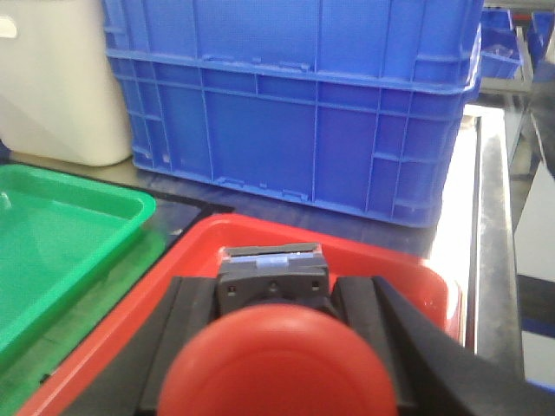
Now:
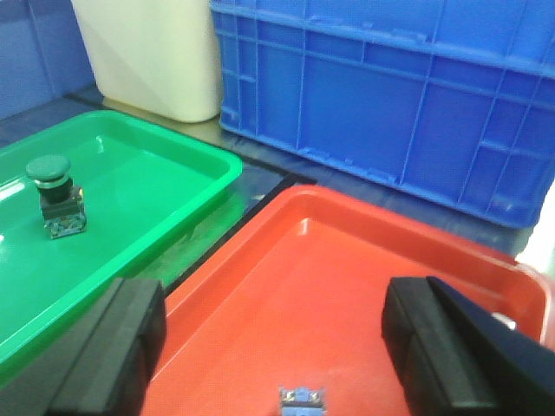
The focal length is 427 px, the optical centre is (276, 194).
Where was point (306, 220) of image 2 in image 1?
[223, 248]
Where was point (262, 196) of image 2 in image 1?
[180, 230]
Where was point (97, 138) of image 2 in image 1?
[3, 194]
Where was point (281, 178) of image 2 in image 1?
[199, 210]
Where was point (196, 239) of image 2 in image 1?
[112, 285]
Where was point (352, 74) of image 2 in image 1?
[251, 104]
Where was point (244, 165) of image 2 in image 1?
[159, 202]
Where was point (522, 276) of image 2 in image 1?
[421, 273]
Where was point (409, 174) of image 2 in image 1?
[319, 191]
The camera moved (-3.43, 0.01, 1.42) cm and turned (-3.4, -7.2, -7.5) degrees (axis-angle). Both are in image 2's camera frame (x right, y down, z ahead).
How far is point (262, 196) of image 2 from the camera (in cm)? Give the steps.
Match in image 1: (180, 230)
Lens distortion: small
With the camera's turn undone = (180, 230) rotated by (3.4, 7.2, 7.5) degrees = (233, 195)
Shift in x = 233 - 262 = -29 px
Pixels from centre = 233 - 276 = -43 px
Depth = (focal length * move right - pixels from centre * move ahead) / shift = (427 * (-3.43) - (-43) * 1.42) / (-29) = (-1464.61 - (-61.06)) / (-29) = -1403.55 / (-29) = 48.4 cm
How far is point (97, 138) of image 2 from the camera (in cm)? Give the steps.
Match in image 1: (3, 194)
Lens distortion: small
With the camera's turn undone = (3, 194) rotated by (3.4, 7.2, 7.5) degrees = (76, 139)
Shift in x = 76 - 97 = -21 px
Pixels from centre = 76 - 276 = -200 px
Depth = (focal length * move right - pixels from centre * move ahead) / shift = (427 * (-3.43) - (-200) * 1.42) / (-21) = (-1464.61 - (-284)) / (-21) = -1180.61 / (-21) = 56.2 cm
